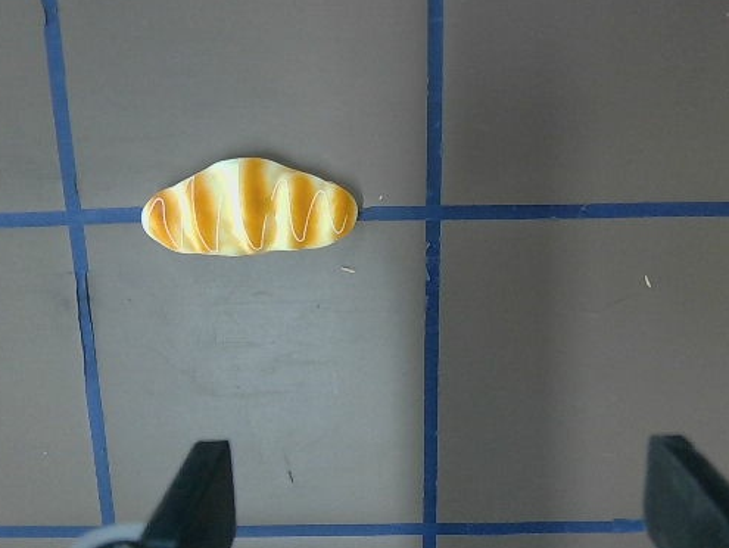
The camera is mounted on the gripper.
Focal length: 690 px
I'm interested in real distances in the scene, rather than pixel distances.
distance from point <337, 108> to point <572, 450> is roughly 29.0 centimeters
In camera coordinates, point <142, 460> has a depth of 50.3 centimeters.
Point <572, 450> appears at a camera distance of 49.0 centimeters.
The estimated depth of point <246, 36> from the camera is 43.3 centimeters.
